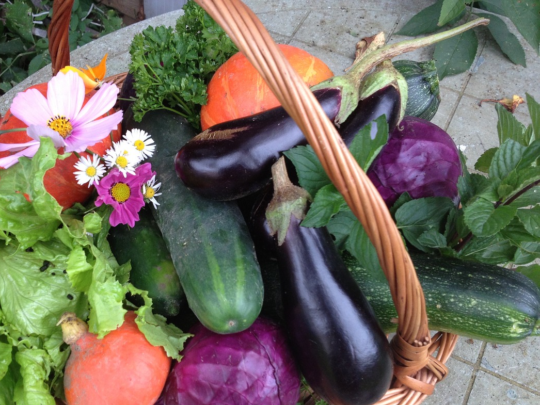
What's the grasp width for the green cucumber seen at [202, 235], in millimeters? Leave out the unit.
69
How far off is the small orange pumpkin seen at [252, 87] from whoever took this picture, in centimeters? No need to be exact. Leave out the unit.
64
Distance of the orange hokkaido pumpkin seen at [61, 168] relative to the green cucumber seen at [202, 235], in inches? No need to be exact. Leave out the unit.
6
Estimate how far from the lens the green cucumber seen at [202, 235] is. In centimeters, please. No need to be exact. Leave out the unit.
60
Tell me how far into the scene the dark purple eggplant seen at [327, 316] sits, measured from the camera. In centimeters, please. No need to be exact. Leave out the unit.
56
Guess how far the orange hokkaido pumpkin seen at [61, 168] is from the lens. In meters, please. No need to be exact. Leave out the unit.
0.63
